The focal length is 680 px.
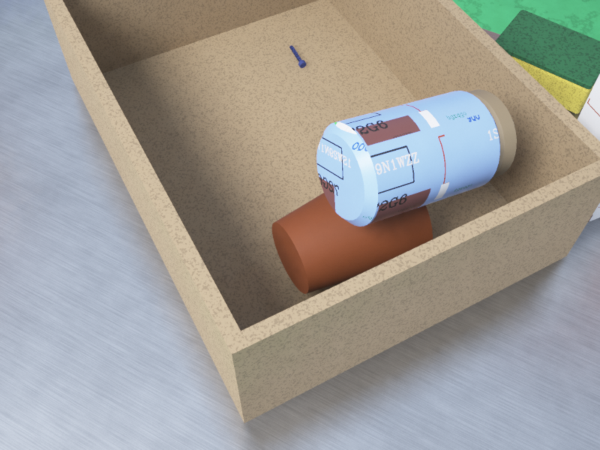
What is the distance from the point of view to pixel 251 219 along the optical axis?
1.923ft

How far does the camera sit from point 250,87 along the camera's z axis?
67.8 centimetres

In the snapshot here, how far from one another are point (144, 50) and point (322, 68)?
18.2cm

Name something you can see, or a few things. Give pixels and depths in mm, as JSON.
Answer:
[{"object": "cup", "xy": [342, 244], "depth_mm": 491}, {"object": "jar", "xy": [414, 154], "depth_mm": 429}, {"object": "sponge", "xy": [554, 57], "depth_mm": 653}]

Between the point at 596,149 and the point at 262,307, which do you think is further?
the point at 262,307

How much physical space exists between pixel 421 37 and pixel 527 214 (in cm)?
23.5

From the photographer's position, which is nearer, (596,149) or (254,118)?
(596,149)

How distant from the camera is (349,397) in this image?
0.499 metres

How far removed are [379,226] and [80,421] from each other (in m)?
0.257

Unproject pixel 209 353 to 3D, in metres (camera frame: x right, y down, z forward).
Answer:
(-0.069, 0.098, 0.517)

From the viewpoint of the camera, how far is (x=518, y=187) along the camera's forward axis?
0.575m

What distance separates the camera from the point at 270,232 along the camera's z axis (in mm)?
579

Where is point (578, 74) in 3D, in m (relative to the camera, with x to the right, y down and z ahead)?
(0.262, -0.141, 0.639)

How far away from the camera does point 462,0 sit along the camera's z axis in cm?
201.1

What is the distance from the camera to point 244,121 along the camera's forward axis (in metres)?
0.651

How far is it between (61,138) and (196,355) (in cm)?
26.4

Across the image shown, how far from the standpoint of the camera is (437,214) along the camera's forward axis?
0.591 meters

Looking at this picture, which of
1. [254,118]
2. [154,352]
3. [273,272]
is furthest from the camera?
[254,118]
